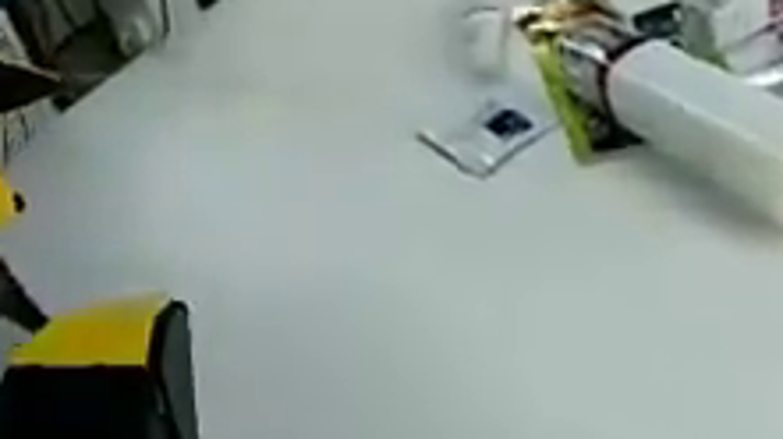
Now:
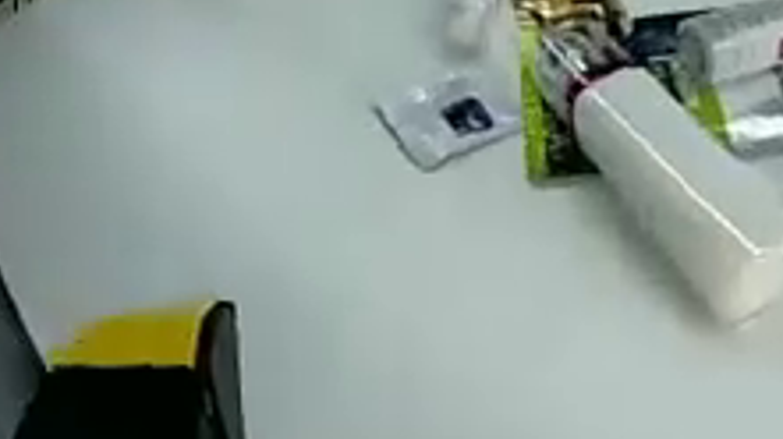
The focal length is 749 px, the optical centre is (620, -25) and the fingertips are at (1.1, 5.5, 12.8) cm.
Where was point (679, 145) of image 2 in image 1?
[710, 93]
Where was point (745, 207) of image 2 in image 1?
[782, 127]
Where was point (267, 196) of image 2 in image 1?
[336, 230]
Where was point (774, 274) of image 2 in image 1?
out of view
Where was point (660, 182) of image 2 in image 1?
[702, 127]
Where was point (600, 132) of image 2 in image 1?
[635, 102]
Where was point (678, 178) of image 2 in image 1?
[717, 120]
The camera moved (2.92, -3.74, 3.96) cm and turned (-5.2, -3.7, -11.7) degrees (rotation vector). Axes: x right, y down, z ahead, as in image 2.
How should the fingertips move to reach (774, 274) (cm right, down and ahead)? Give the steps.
In image 1: out of view, so can't triangulate
Depth by eye: about 24.7 cm
Right of the camera: about 5.5 cm
Down from the camera: about 10.6 cm
Offset = (right, down, depth) - fingertips = (5.5, 10.6, 24.7) - (1.1, 5.5, 12.8) = (4.4, 5.1, 11.9) cm
If I closed now, would that point be between the fingertips? no
